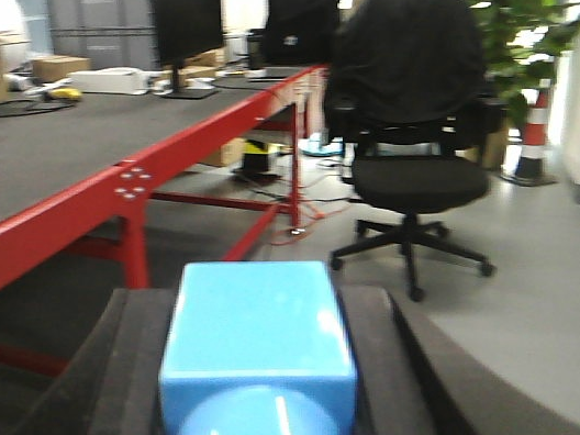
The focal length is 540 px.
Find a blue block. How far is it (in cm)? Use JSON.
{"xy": [259, 370], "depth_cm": 8.1}
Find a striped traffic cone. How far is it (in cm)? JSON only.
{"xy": [528, 175], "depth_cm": 298.1}
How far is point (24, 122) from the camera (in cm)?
172.7
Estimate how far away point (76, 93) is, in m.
2.007
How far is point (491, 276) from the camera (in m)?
2.122
